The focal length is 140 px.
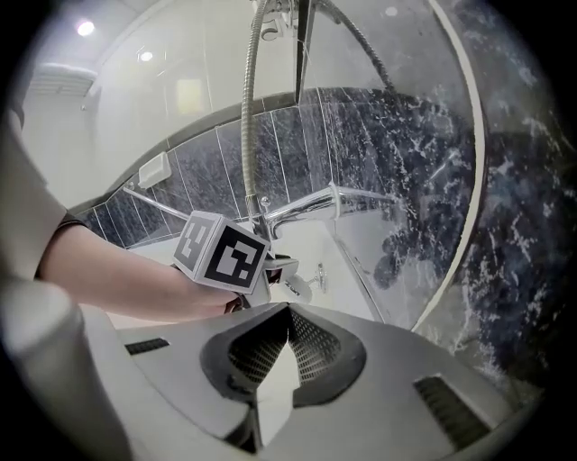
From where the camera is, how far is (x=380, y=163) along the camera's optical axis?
8.9 cm

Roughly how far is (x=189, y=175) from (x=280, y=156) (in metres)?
0.420

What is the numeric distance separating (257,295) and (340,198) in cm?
19.4

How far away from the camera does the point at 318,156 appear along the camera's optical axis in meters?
0.305

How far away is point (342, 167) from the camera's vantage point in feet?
0.577

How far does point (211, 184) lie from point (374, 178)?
2.036ft

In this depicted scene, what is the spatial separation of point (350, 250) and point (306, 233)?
0.220 metres

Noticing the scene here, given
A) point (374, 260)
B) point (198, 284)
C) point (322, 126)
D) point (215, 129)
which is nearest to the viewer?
point (198, 284)

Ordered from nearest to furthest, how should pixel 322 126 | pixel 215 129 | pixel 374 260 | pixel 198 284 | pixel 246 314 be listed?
1. pixel 246 314
2. pixel 198 284
3. pixel 374 260
4. pixel 322 126
5. pixel 215 129

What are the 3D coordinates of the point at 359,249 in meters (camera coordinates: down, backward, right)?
(0.022, -0.172, 0.094)

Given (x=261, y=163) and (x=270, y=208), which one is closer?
(x=261, y=163)

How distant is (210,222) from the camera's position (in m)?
0.116

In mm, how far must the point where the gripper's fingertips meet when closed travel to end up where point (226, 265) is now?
59

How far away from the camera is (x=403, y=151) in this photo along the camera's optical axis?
0.062 metres

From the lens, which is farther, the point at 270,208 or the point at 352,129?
the point at 270,208

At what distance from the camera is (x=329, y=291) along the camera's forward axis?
26.1 centimetres

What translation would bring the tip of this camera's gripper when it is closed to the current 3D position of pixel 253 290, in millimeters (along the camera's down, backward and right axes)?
(11, -37, -34)

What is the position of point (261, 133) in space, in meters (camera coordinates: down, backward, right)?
(-0.385, -0.450, -0.108)

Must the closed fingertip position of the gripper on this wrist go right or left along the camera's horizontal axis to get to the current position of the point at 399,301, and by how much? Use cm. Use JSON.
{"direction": "right", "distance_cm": 9.9}

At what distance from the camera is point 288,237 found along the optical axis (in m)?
0.438

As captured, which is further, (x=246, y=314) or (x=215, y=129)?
(x=215, y=129)

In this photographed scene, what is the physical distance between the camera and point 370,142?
94 mm

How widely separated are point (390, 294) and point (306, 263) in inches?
10.03

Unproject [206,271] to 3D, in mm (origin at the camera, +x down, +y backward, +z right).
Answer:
(33, -105, -72)

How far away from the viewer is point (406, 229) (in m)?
0.077

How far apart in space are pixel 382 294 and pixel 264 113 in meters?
0.630

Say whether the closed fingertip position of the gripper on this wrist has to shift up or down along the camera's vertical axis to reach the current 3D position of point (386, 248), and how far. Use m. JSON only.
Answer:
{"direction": "up", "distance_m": 0.039}
